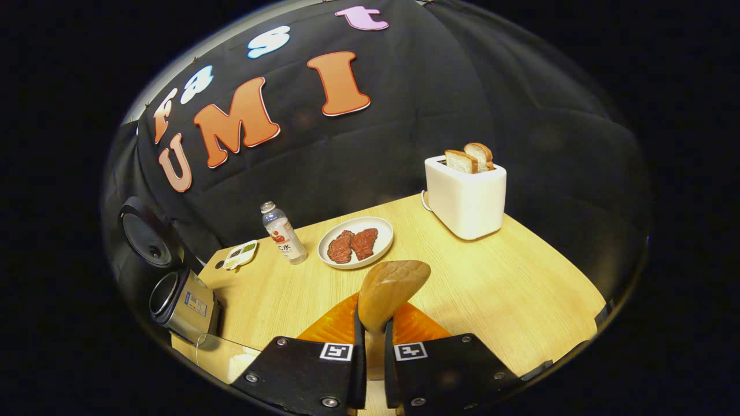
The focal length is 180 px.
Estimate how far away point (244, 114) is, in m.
0.446
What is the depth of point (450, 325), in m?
0.201
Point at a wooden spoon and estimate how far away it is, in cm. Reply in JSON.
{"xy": [394, 281], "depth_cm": 8.5}
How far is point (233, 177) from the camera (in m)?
0.566
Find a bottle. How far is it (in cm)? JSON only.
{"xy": [276, 223], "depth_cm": 40.8}
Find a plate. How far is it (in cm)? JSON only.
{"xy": [363, 223], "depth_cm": 52.2}
